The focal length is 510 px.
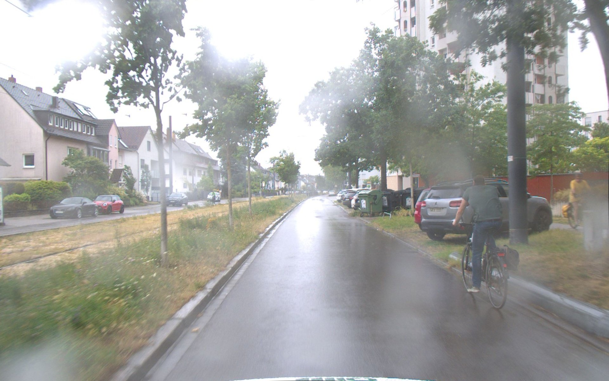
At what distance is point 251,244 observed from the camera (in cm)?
1321

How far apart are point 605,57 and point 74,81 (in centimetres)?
833

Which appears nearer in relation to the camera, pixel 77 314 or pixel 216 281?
pixel 77 314

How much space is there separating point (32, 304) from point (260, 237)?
9.65m

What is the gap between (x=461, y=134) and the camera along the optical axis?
114 ft

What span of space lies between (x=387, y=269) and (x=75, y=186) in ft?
146

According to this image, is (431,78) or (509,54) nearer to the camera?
(509,54)

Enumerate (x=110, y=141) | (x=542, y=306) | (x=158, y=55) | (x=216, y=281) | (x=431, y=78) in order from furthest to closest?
(x=110, y=141)
(x=431, y=78)
(x=158, y=55)
(x=216, y=281)
(x=542, y=306)

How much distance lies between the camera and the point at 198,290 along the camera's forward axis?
7157 mm

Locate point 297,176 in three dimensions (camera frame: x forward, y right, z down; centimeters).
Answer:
(7170, -164, -148)

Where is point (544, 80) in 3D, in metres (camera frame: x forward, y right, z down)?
(10.14, 4.66, -2.02)

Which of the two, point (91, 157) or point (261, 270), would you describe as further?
point (91, 157)

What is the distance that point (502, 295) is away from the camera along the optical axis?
6786 mm

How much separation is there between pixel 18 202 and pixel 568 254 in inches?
1429

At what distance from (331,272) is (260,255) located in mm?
2905

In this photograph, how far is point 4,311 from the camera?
5039 mm

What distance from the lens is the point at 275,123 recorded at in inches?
868

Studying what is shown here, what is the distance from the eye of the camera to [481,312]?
6.47 m

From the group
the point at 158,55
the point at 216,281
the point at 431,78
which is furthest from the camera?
the point at 431,78

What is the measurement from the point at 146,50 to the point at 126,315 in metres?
5.04

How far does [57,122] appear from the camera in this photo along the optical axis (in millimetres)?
50882

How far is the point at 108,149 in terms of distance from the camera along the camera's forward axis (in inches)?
2371

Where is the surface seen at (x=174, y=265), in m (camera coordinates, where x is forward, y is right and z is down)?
(9.07, -2.39, 1.31)
